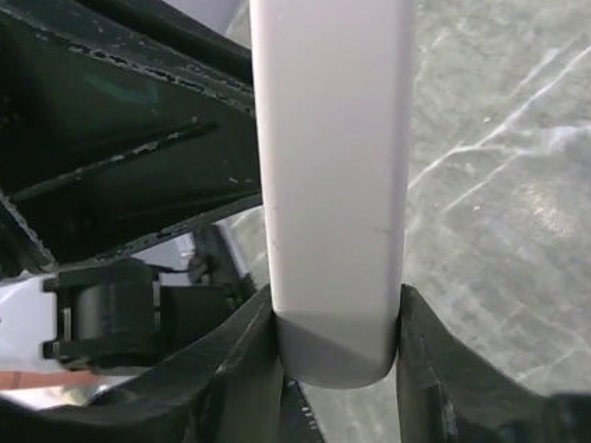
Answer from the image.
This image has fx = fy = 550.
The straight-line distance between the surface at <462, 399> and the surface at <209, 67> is 9.2 cm.
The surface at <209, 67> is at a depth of 12.8 cm.
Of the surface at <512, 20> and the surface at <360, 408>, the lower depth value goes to the surface at <512, 20>.
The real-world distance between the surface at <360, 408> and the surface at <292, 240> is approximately 28.2 cm.
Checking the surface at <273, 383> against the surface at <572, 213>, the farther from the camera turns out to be the surface at <572, 213>.
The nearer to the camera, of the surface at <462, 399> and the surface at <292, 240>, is the surface at <462, 399>.
